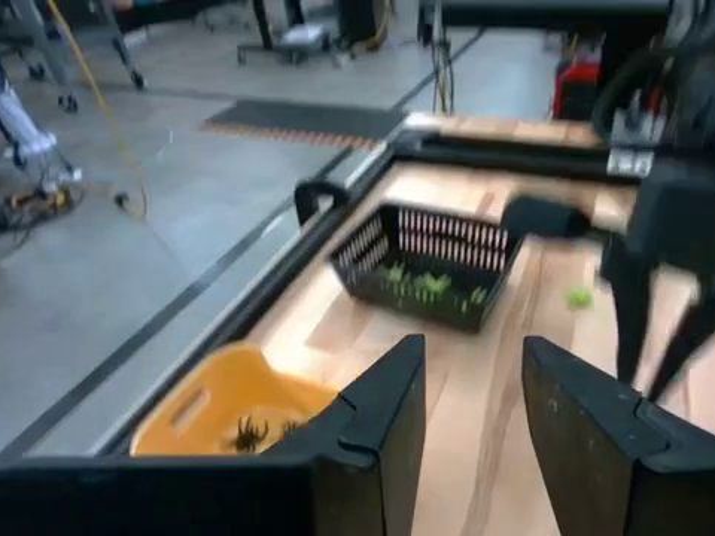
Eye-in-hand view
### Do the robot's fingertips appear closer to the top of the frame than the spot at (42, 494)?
yes

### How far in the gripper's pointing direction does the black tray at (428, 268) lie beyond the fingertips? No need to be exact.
approx. 36 cm

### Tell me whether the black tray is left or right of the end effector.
left

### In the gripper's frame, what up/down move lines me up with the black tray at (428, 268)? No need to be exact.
11 cm down

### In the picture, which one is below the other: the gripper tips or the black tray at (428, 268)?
the gripper tips

